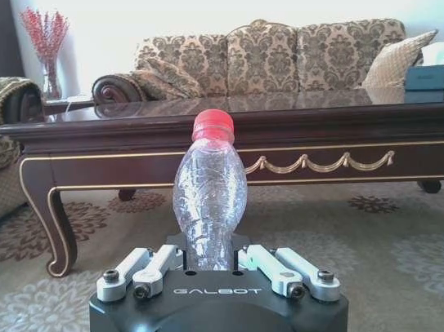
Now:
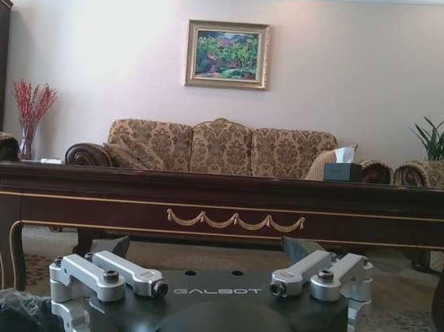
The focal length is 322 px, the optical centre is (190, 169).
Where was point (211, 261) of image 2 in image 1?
[264, 190]
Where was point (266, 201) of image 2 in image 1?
[342, 136]
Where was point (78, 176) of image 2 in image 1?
[107, 132]
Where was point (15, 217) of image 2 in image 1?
[50, 183]
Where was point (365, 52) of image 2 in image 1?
out of view
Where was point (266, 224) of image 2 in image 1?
[343, 164]
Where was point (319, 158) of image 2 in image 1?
[382, 54]
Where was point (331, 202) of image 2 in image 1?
[431, 128]
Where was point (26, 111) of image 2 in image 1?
[41, 44]
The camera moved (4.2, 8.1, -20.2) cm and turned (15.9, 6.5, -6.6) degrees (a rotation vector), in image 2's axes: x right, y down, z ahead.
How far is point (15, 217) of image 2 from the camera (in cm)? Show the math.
In image 1: (50, 183)
Lens distortion: small
With the camera's turn undone = (50, 183) rotated by (-15.9, -6.5, 6.6) degrees = (-10, 259)
Shift in y = 259 - 217 = 42 px
Pixels from centre = 259 - 169 = 90 px
Depth = (focal length × move down - pixels from centre × move ahead) / shift = (322 × 8.1 - 90 × (-20.2)) / 42 = (2608.2 - (-1818)) / 42 = 4426.2 / 42 = 105.4 cm
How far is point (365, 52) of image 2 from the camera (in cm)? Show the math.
In image 1: out of view, so can't triangulate
Depth by eye ≈ 311.2 cm
